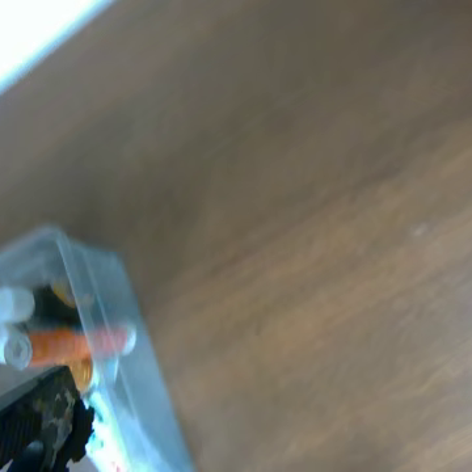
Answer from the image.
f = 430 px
### Side offset from my fingertips to the container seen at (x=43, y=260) in inches? Round it.
10 to the left

### Suppose you drive the end effector forward by 20 inches. Would you still come up short of the container? Answer yes or no.
no

